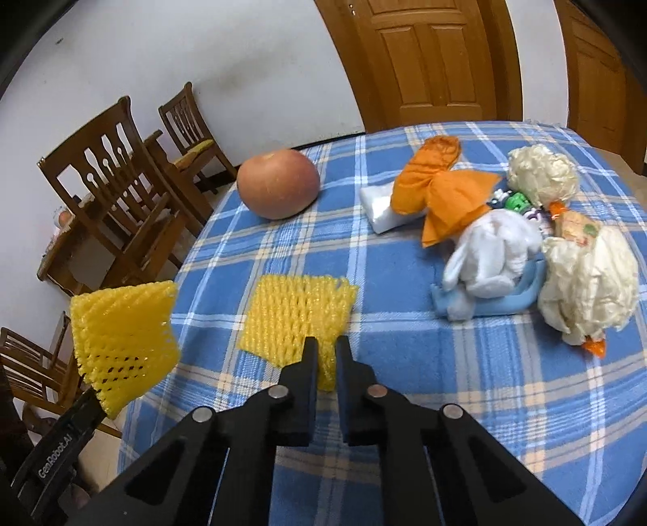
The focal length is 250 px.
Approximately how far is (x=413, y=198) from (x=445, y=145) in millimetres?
40

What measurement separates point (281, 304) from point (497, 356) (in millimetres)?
135

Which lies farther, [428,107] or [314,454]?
[428,107]

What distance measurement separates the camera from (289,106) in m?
1.229

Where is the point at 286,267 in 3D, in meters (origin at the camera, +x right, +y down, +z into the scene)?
(-0.030, -0.011, 0.195)

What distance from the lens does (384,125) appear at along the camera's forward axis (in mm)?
1379

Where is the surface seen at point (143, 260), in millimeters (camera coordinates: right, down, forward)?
(-624, -71, 691)

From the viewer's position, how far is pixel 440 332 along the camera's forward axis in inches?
4.85

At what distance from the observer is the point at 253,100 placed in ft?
3.952

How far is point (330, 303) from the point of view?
0.474 feet

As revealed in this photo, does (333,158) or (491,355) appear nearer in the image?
(491,355)

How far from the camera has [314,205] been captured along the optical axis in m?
0.231

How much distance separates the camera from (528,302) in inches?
3.90

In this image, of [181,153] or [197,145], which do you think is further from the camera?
[181,153]

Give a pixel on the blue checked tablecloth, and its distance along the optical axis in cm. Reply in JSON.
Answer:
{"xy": [283, 251], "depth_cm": 20.8}

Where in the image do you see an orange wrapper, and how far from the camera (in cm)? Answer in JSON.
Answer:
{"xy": [441, 190], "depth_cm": 11.4}

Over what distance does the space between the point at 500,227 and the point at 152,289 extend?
19.2cm

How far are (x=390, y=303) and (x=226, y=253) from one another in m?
0.175

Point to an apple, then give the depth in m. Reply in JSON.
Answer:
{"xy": [279, 188], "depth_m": 0.198}

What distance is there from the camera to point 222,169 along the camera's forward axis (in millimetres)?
1718
